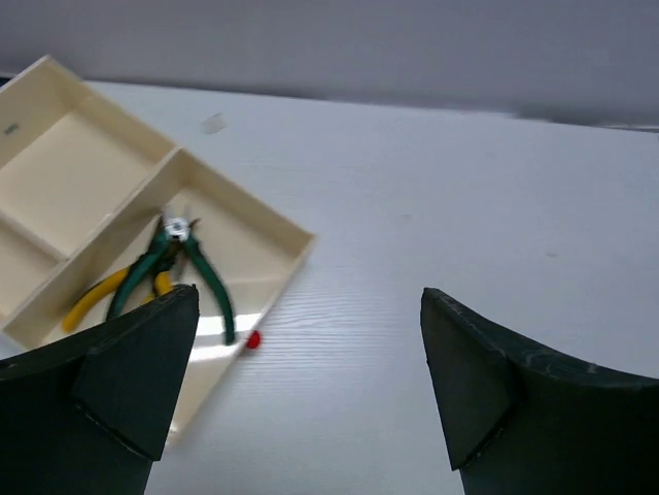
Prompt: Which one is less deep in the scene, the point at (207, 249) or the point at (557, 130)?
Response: point at (207, 249)

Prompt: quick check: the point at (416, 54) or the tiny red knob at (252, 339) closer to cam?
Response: tiny red knob at (252, 339)

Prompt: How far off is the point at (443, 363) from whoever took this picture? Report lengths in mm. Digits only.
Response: 120

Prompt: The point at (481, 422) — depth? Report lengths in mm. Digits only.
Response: 91

